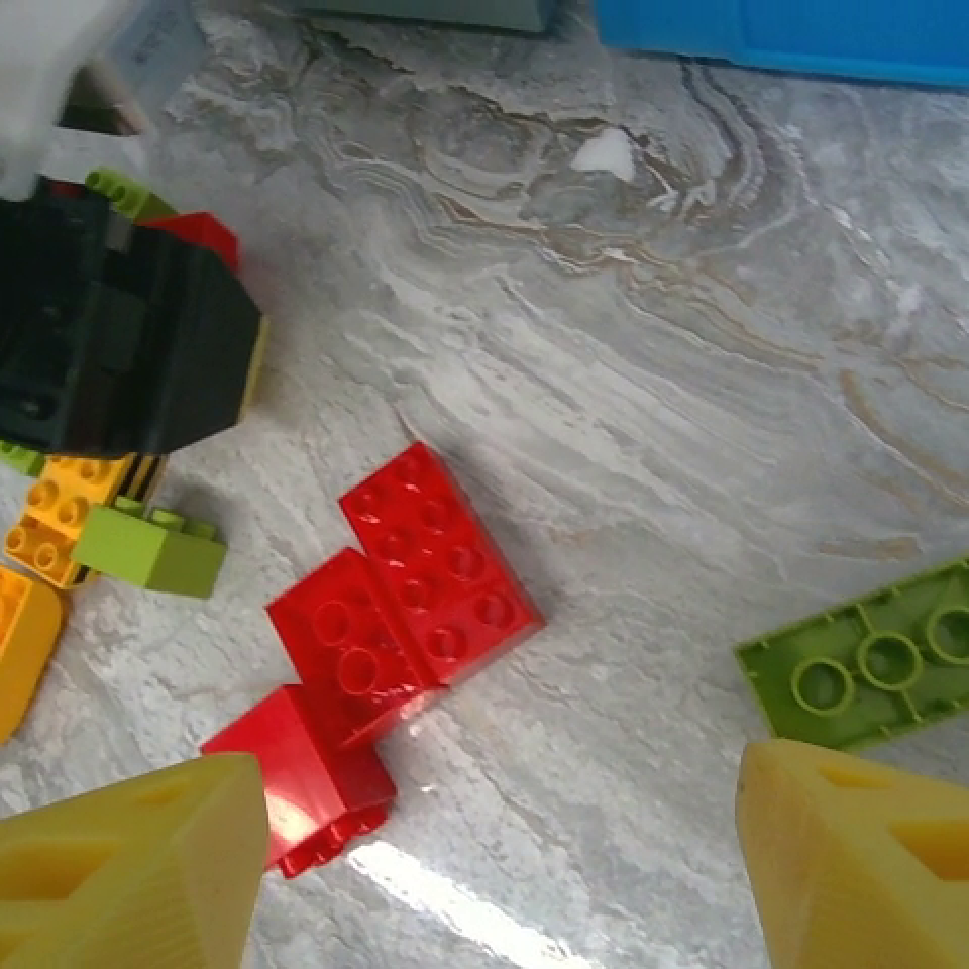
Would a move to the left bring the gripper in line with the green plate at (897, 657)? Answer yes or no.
No
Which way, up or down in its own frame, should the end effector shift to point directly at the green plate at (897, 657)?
down
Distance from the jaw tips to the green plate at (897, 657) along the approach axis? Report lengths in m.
0.077
